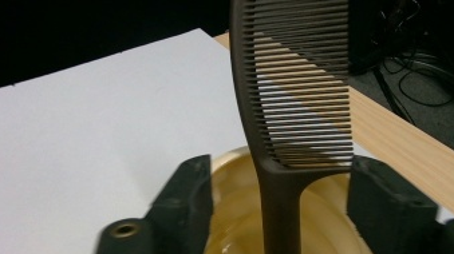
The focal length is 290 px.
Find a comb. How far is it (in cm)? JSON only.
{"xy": [287, 32], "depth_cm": 9.5}
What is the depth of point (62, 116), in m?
0.297
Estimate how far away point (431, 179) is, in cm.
28.5
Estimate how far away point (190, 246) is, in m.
0.071
